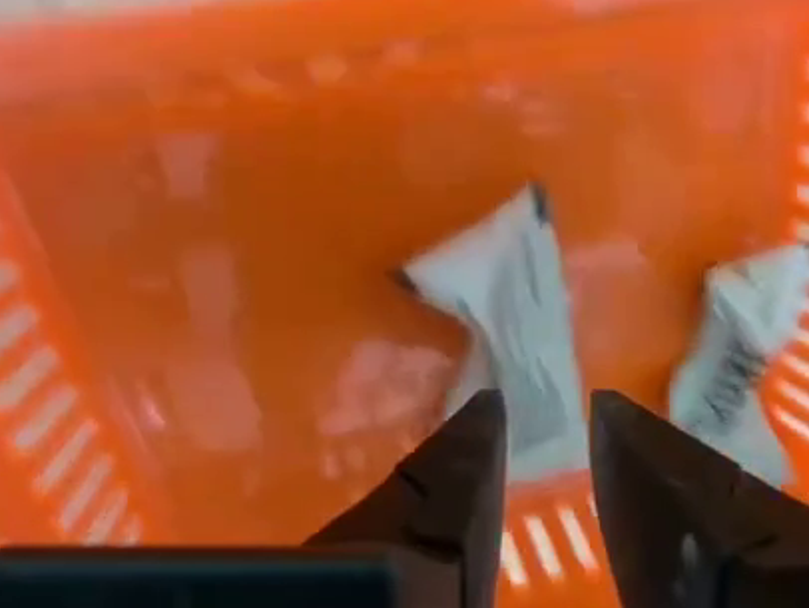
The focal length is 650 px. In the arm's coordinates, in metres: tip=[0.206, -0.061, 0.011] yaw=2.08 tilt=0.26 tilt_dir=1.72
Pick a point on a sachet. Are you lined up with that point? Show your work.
Sachet: pixel (509, 321)
Going straight down, the gripper lands at: (526, 381)
Gap right in the picture ≈ -0.003 m
Gap up in the picture ≈ 0.012 m
Picture right, in the arm's axes = (cos(yaw), sin(yaw)) = (cos(2.08), sin(2.08)) = (-0.487, 0.873)
Picture up, in the arm's axes = (-sin(yaw), cos(yaw)) = (-0.873, -0.487)
Move = gap right · picture right + gap up · picture up = -0.003 · (-0.487, 0.873) + 0.012 · (-0.873, -0.487) = (-0.009, -0.008) m
Target = tip + move = (0.206, -0.061) + (-0.009, -0.008) = (0.197, -0.069) m
Length of the move = √((-0.009)² + (-0.008)²) = 0.012 m
Lined up (within 0.02 m)? 0.012 < 0.02, so yes
